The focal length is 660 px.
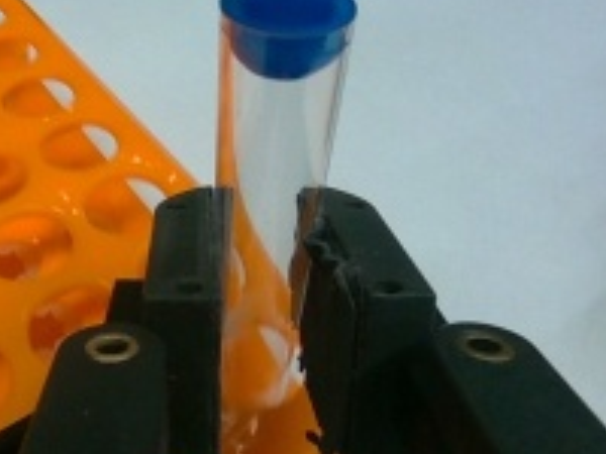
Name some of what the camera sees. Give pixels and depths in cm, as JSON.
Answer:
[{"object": "blue cap", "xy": [289, 37], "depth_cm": 6.0}]

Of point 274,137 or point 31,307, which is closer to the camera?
point 274,137

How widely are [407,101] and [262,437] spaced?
0.190 metres

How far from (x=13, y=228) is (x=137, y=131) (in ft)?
0.132

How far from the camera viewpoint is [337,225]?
8.6 cm

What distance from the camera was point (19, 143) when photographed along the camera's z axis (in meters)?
0.143

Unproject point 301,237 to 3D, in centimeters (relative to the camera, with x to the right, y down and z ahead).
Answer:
(0.0, 0.1, 7.9)

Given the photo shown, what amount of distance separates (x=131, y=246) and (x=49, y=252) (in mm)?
17

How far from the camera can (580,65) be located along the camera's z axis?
0.308 metres

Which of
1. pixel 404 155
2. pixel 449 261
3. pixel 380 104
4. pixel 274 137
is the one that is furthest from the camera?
pixel 380 104

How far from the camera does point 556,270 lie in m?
0.214

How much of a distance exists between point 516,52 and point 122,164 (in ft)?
0.717

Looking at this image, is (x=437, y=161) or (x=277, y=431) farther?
(x=437, y=161)

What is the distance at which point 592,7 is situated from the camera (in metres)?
0.351

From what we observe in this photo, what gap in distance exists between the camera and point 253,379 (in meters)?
0.096

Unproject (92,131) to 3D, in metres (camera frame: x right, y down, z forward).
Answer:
(-0.051, -0.023, 0.154)

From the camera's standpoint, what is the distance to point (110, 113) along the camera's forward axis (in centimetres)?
15.7

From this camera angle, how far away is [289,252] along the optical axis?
8.0 cm
